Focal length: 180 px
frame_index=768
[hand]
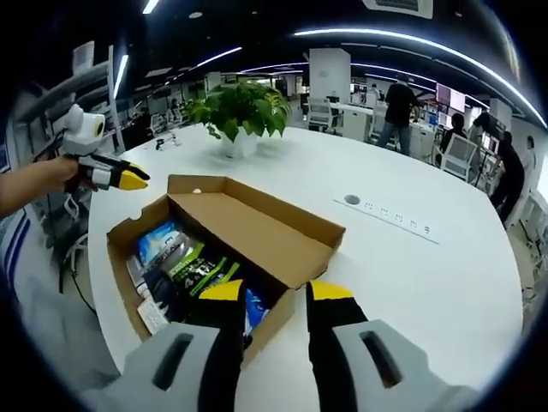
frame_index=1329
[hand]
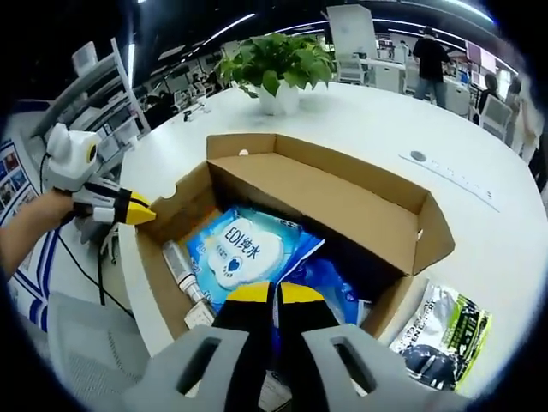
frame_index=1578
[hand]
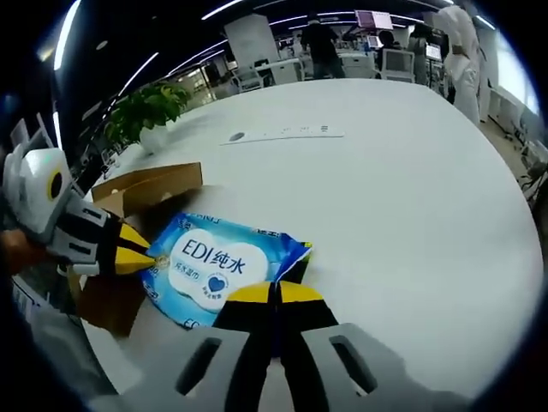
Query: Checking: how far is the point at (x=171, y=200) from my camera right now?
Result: Approx. 31.4 centimeters.
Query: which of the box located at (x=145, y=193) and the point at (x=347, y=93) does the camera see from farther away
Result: The point at (x=347, y=93).
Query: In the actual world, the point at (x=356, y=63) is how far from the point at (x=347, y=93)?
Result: Approx. 229.4 centimeters.
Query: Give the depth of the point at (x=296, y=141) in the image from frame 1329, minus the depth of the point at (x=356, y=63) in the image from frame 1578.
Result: -148.7 centimeters.
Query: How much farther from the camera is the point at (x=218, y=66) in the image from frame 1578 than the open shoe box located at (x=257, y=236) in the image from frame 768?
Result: 413.3 centimeters.
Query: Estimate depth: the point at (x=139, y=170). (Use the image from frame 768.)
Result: Approx. 25.4 centimeters.
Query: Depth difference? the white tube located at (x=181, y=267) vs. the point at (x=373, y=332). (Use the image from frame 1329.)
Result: Approx. 12.8 centimeters.
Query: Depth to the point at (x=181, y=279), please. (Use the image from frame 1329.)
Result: Approx. 19.5 centimeters.
